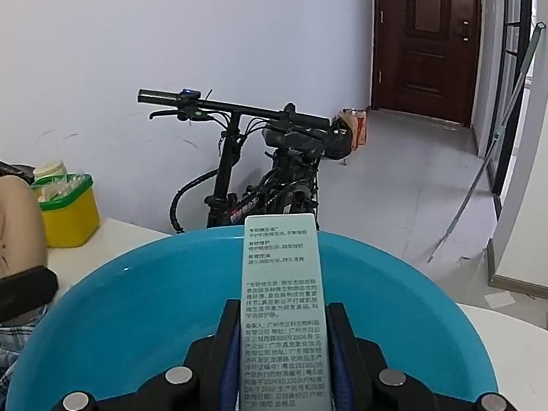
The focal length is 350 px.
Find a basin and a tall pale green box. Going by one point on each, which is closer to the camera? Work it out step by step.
Basin: at (148, 297), depth ≈ 31.4 cm
Tall pale green box: at (285, 319), depth ≈ 10.5 cm
Depths: 10.5 < 31.4
Closer: tall pale green box
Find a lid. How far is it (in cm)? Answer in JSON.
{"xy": [5, 232], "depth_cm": 13.0}
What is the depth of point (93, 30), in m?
0.724
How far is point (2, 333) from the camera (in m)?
0.286
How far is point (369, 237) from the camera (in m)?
1.789
